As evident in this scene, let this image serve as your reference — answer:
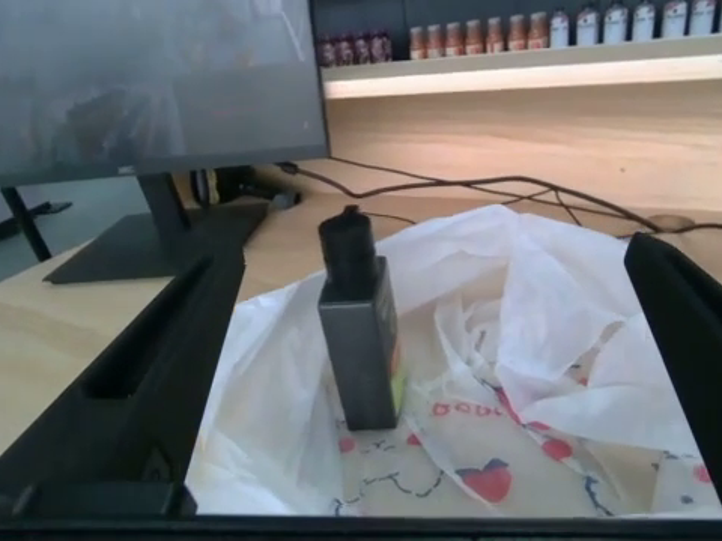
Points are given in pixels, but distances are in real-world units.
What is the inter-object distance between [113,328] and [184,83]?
0.898 feet

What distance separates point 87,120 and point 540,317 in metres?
0.538

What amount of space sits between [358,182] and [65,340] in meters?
0.399

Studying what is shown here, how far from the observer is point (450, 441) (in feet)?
1.010

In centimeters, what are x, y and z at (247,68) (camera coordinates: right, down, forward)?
(-12.2, -22.2, 54.5)

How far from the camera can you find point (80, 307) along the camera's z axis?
1.820ft

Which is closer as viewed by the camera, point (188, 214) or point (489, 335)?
point (489, 335)

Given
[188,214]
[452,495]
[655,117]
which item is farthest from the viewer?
[188,214]

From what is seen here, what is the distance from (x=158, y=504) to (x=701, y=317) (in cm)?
9.4

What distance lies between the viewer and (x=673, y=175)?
0.519 meters

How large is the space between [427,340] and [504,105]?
0.330 metres

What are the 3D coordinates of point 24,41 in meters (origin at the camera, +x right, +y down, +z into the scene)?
(-0.359, -0.247, 0.554)

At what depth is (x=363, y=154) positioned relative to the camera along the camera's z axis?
0.679m

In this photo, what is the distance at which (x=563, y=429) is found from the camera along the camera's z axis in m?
0.281

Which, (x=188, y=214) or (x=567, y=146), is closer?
(x=567, y=146)

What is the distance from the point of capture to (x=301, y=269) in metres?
0.544

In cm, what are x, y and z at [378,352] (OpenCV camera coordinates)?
(1.1, 4.9, 29.2)

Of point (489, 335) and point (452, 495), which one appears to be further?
point (489, 335)

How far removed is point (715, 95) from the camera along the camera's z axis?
471mm

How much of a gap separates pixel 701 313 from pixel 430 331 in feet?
1.002

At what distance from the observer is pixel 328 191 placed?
0.723m

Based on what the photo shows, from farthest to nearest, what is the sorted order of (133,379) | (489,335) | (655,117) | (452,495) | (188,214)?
(188,214), (655,117), (489,335), (452,495), (133,379)

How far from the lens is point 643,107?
19.84 inches
